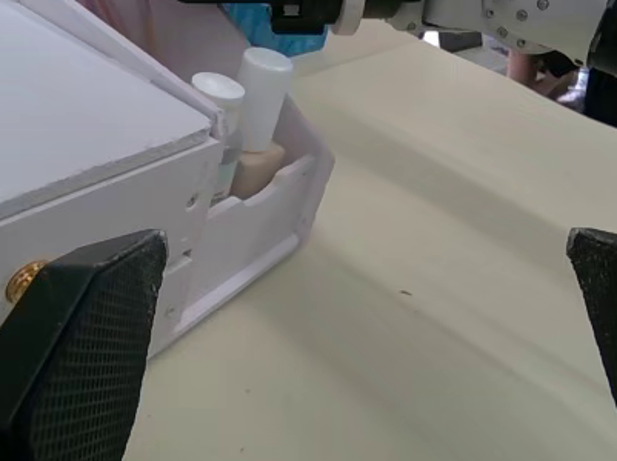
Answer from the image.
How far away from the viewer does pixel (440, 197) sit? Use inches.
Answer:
18.5
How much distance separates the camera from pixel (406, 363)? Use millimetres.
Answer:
318
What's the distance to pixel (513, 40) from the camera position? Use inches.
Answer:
12.6
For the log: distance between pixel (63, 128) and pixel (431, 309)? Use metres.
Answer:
0.238
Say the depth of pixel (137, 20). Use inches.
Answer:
12.9
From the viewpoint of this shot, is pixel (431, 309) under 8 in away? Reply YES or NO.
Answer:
NO
